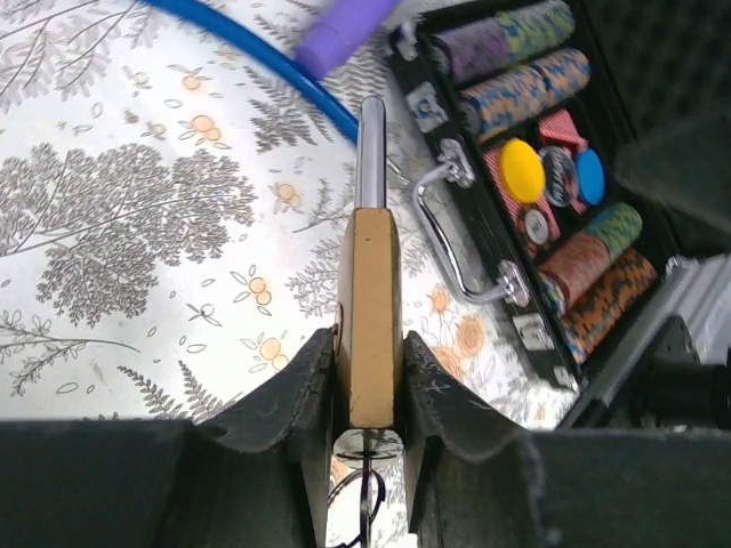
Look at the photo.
So how far away from us is the brass padlock @ [368, 308] in this picture? -> 104mm.
So how far away from us is the spot at pixel [384, 24] in this picture? -> 364mm.
So how far away from us is the spot at pixel [79, 162] in this picture? -> 242mm.
So how far away from us is the spot at pixel [608, 156] in this picture? -> 461mm.
So how far away from us is the spot at pixel [174, 399] in this picture? -> 249mm.
So how far away from us is the spot at pixel [89, 156] in this picture? -> 245mm.
